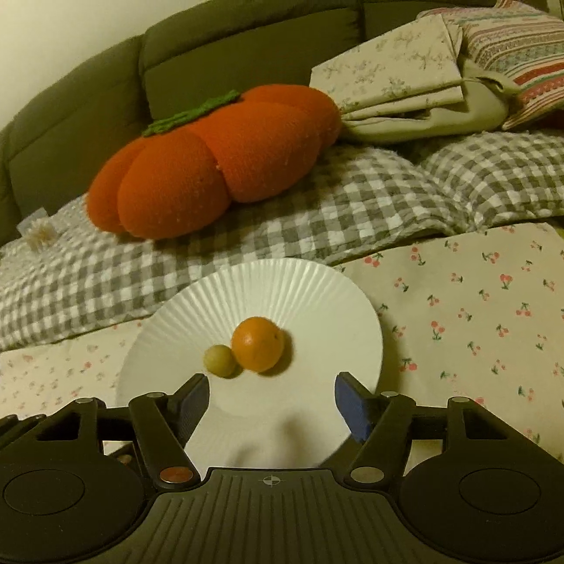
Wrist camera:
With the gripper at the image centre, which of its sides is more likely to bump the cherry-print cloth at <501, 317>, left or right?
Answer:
right
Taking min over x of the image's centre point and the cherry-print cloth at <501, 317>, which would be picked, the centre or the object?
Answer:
the centre
